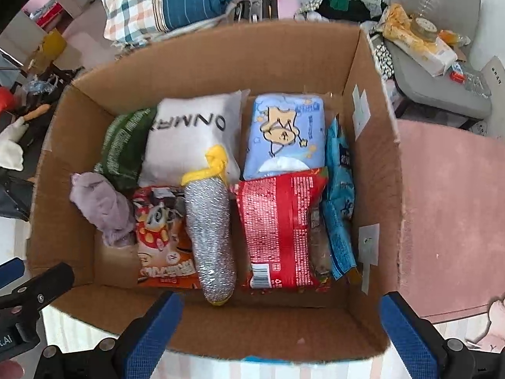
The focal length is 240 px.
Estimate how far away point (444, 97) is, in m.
0.536
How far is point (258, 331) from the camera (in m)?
0.158
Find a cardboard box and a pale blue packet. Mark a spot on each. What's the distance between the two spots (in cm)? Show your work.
Cardboard box: at (328, 60), depth ≈ 18.8 cm
Pale blue packet: at (287, 130), depth ≈ 20.7 cm
Offset in the image plane ≈ 8.3 cm
Depth offset = 20.7 − 18.8 = 1.9 cm
Distance = √(offset in the image plane² + depth offset²) = √(8.3² + 1.9²) = 8.5 cm
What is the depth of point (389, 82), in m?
0.613
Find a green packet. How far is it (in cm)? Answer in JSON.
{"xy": [126, 138], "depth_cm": 21.3}
